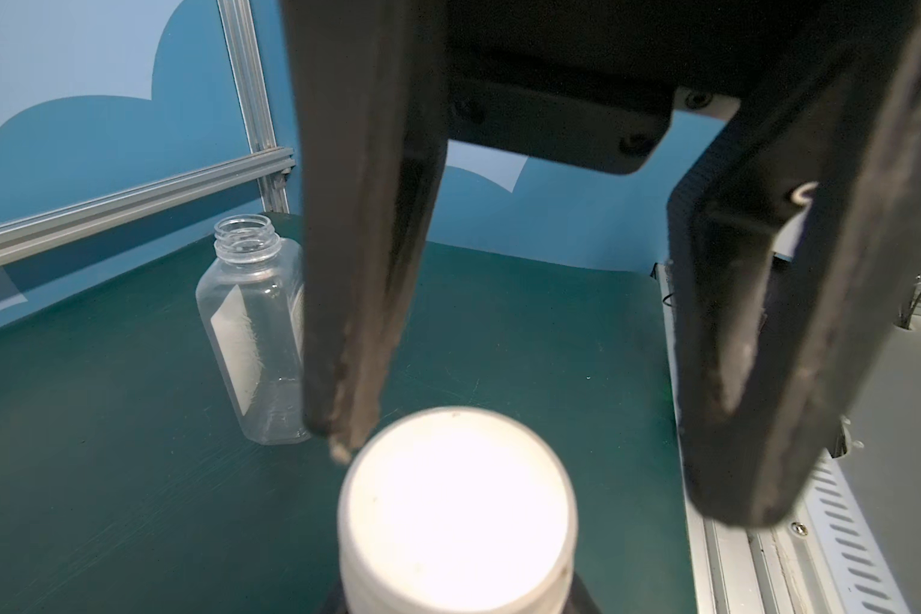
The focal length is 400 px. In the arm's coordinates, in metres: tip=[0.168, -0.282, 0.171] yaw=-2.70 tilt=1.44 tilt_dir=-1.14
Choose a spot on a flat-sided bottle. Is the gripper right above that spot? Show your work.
Flat-sided bottle: at (253, 333)
Where the gripper would land: (463, 569)
Offset right in the image ≈ -0.134 m
Offset up in the image ≈ 0.170 m
Image right, in the arm's axes = (cos(yaw), sin(yaw)) = (cos(-2.70), sin(-2.70)) = (-0.904, -0.427)
Image up, in the arm's axes = (-sin(yaw), cos(yaw)) = (0.427, -0.904)
Move = offset right × image right + offset up × image up = -0.134 × (-0.904, -0.427) + 0.170 × (0.427, -0.904) = (0.194, -0.096) m
New position = tip + move = (0.168, -0.282) + (0.194, -0.096) = (0.362, -0.378) m
Distance to move = √(0.194² + (-0.096)²) = 0.216 m
Lined up (within 0.02 m)? 0.216 ≥ 0.02, so no
